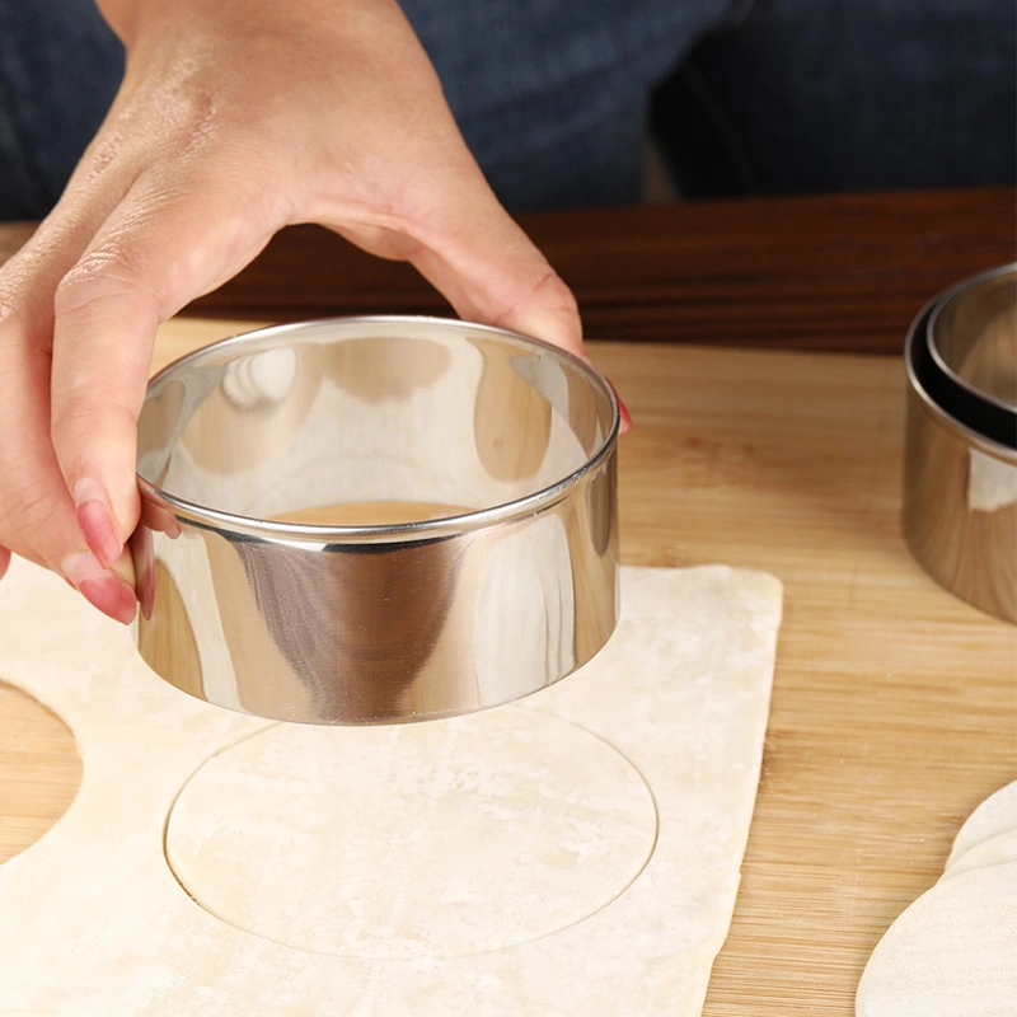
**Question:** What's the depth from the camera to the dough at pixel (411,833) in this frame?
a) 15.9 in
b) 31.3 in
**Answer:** a

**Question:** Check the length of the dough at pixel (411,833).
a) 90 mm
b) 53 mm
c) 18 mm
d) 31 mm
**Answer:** a

